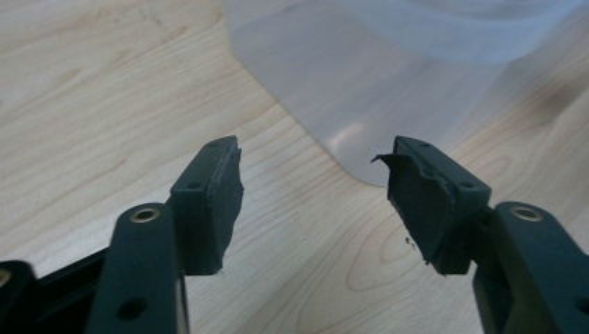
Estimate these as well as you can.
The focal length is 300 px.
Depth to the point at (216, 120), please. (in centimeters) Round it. 19 cm
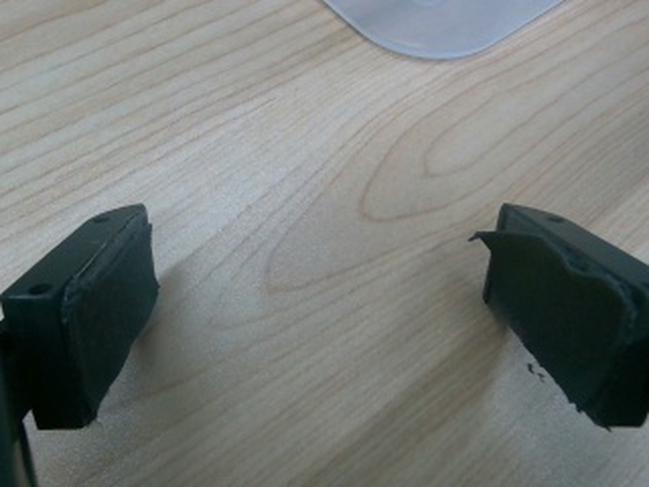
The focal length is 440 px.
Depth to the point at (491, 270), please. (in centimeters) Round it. 10 cm
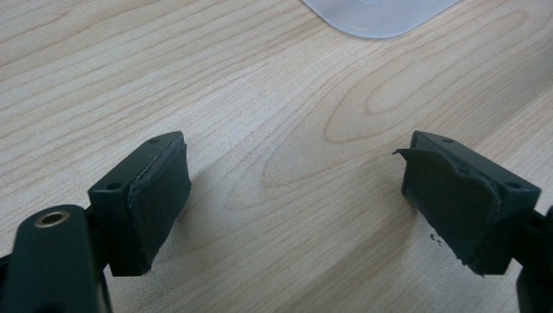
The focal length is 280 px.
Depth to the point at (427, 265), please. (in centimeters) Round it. 9 cm
